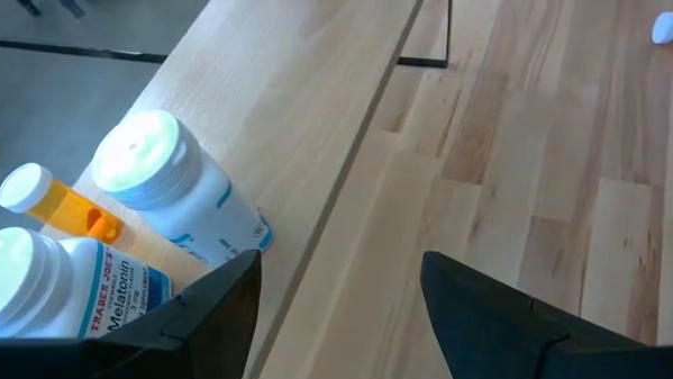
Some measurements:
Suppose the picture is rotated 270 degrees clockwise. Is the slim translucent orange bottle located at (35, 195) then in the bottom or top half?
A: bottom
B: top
A
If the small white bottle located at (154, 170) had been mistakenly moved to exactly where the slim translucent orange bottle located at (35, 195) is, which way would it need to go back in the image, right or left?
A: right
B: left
A
